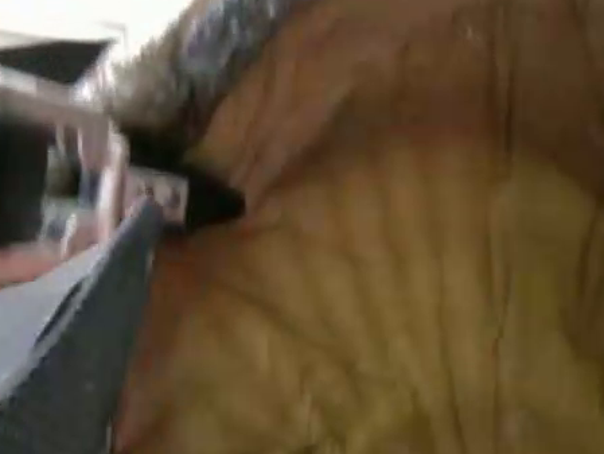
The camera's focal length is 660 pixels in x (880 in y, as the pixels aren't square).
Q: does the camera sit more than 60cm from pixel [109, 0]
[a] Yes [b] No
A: a
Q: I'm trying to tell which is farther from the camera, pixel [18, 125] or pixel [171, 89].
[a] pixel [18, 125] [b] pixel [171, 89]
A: b
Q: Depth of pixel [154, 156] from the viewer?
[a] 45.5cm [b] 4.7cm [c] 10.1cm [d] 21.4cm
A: d
